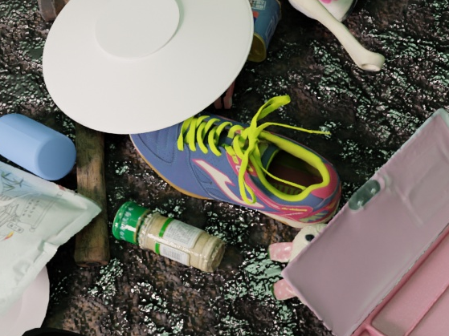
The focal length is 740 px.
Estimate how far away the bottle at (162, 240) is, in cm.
74.0
